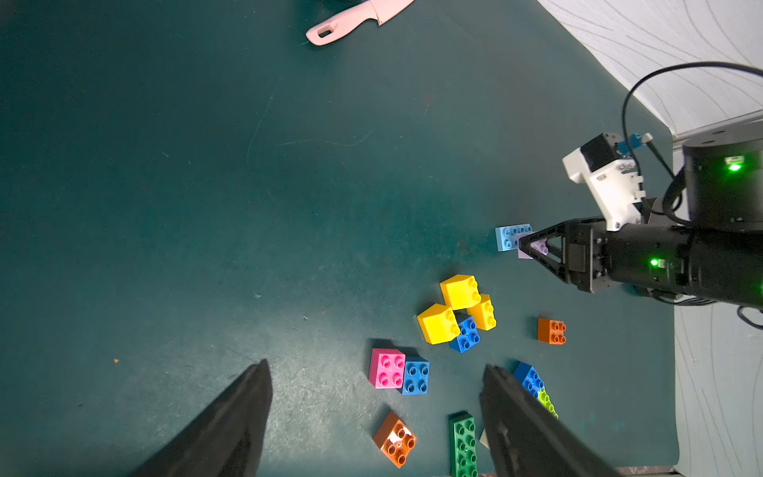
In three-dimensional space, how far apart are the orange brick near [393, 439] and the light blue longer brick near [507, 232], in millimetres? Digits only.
276
